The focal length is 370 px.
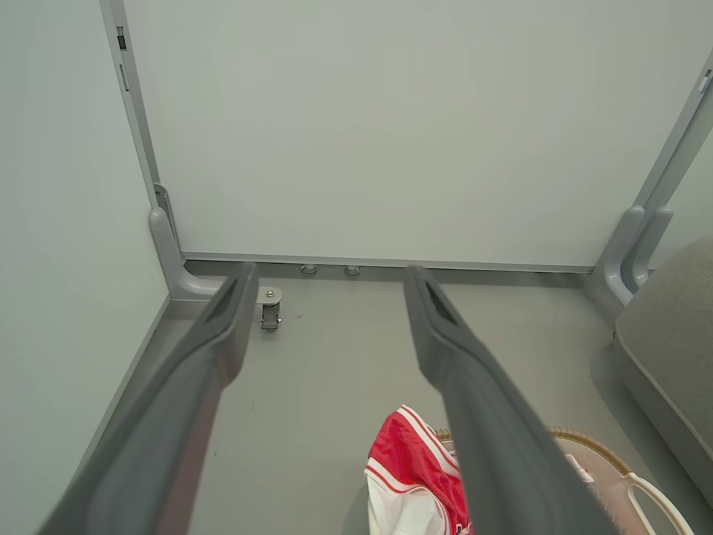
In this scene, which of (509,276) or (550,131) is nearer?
(550,131)

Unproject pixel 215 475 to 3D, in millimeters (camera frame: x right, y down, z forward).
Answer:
(-185, 276, 471)

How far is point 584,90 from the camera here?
605 millimetres

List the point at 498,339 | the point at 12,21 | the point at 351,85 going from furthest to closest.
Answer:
the point at 498,339, the point at 351,85, the point at 12,21

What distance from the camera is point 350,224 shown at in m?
0.712

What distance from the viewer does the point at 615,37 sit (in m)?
0.559

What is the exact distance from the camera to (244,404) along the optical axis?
1.826 ft

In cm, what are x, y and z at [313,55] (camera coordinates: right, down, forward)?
(-6.3, -31.2, 52.7)

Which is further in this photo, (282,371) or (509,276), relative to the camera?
(509,276)

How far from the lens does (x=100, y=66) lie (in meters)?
0.380

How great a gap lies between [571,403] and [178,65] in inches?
32.24

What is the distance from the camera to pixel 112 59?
1.318 feet

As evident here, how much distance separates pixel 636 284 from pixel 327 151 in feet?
2.283

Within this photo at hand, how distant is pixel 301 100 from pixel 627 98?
530mm

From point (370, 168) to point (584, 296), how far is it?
58.1cm

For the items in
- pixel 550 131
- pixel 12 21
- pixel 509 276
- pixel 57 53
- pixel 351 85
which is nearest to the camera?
pixel 12 21

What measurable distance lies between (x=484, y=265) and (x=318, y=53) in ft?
1.739

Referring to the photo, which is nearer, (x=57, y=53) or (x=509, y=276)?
(x=57, y=53)

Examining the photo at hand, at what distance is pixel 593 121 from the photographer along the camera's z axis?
2.096 ft

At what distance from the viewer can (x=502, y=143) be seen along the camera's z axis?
646 millimetres

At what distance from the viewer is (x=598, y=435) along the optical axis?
59.4 centimetres

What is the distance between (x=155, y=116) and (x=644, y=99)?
79.7 centimetres

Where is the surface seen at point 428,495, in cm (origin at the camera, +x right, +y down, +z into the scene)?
(6.7, 21.4, 35.4)
